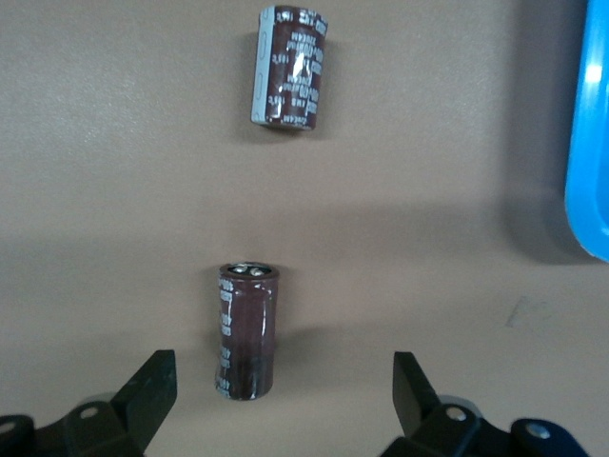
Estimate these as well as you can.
the spot at (467, 388) depth value: 22cm.
lens-to-spot at (405, 246) distance: 20cm.
the spot at (92, 424) distance to camera: 10cm.
camera-to-spot at (89, 64) distance: 17cm.
